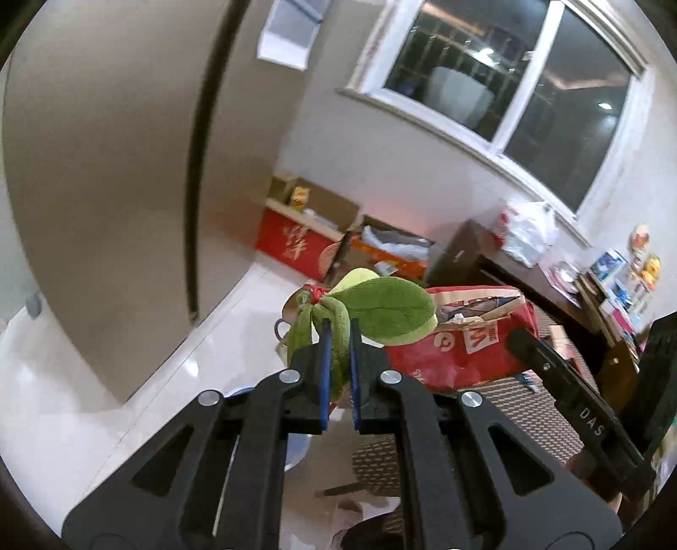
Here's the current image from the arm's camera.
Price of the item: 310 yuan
Q1. Checking: how far is the spot at pixel x=153, y=153 from the green plush leaf toy at x=381, y=309 (cm)? Reply in plain English.
A1. approx 48.7cm

Q2. I'd like the distance from the camera to the spot at pixel x=153, y=153. I need it in cm. Reply in plain English.
A2. 35.9cm or so.

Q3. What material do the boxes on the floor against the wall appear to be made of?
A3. Cardboard

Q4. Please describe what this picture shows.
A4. A black two-jawed gripper holds a green, leaf-shaped soft item in a room with a large metallic-looking cabinet or appliance, boxes on a pale floor, a red bag, and a window above a cluttered dark table.

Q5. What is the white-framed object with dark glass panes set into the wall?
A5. A window

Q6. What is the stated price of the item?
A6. The stated price of the item is 310 yuan.

